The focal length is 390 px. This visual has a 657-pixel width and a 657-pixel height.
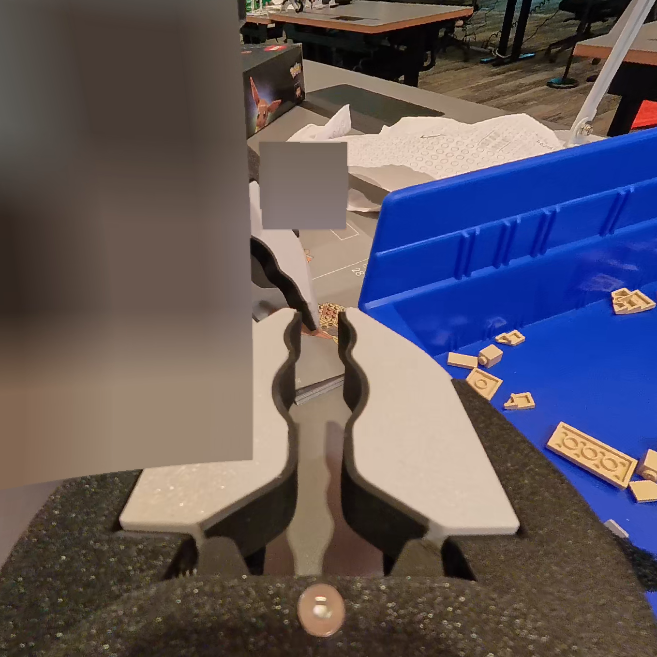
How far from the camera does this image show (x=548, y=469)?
0.07m

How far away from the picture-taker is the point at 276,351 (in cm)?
10.4

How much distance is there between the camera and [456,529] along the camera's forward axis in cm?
6.3

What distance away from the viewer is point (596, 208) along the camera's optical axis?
207 millimetres

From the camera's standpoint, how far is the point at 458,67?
4.09m

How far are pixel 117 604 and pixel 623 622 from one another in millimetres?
67

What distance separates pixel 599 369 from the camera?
21.6cm

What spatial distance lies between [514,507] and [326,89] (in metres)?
0.78

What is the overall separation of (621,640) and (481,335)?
0.19 meters

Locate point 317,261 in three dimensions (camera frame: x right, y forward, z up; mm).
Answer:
(-10, 309, 53)

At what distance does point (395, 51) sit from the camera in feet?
8.11

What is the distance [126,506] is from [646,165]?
0.26m

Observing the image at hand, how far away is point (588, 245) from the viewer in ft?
0.72

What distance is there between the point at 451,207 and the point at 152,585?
0.17 metres

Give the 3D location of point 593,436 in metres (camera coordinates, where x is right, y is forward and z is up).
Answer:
(0.127, 0.188, -0.052)

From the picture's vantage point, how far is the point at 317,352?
0.782ft

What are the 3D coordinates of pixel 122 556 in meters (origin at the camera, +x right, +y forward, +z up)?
(-0.031, 0.057, -0.034)
